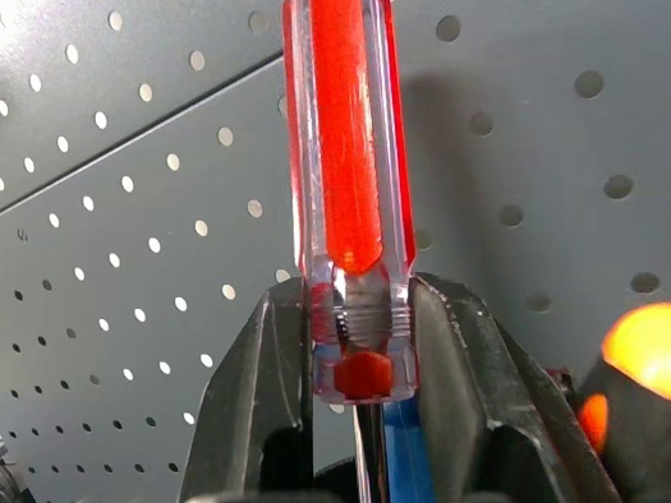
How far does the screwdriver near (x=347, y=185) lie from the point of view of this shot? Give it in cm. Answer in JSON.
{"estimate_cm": 9.4}
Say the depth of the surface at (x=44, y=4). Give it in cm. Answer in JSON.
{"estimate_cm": 18.2}
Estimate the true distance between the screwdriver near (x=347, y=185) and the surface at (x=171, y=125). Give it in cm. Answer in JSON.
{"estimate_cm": 10.9}
